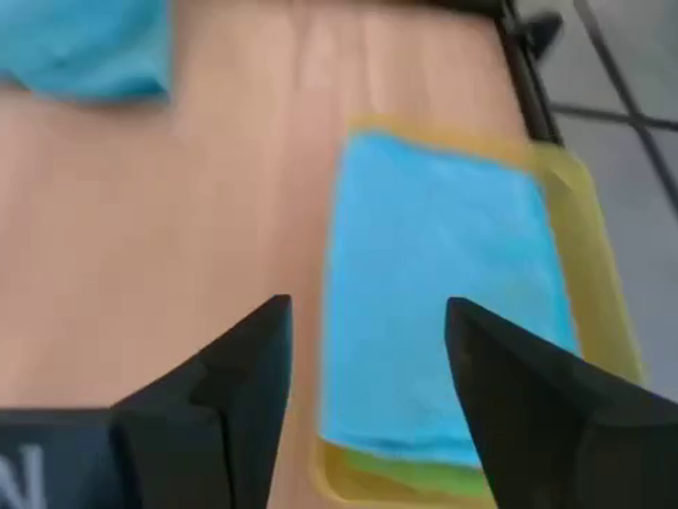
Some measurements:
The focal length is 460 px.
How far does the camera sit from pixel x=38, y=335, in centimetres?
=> 27.6
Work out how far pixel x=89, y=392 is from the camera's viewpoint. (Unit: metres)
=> 0.266
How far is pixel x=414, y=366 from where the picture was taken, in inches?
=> 8.8
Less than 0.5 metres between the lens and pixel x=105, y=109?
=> Yes.
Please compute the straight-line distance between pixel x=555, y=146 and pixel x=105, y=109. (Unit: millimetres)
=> 414
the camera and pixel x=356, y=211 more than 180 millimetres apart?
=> Yes.
